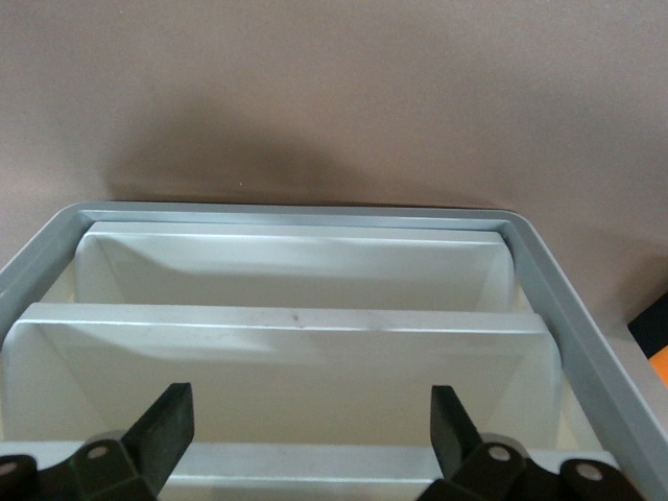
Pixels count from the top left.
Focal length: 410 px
The white drawer ledge at column 282, row 318 is how far from the camera?
1. 29 cm
2. 19 cm
-> 2.
From where this photo was taken, how far away is the spot at column 384, row 203?
1. 25 cm
2. 53 cm
3. 37 cm
-> 1.
Estimate the camera's range to the spot at column 596, row 28.
1. 11 cm
2. 19 cm
3. 30 cm
-> 2.
